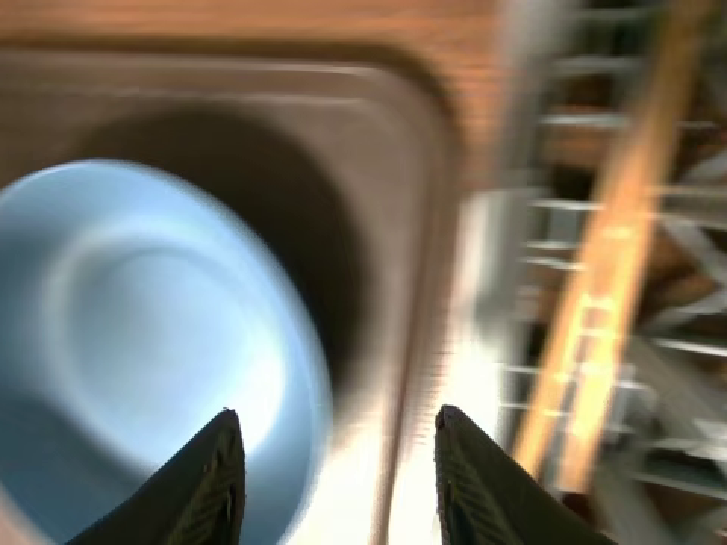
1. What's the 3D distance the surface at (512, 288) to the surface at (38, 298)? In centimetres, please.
24.3
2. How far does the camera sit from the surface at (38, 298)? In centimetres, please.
25.4
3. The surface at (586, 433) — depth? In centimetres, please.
20.0
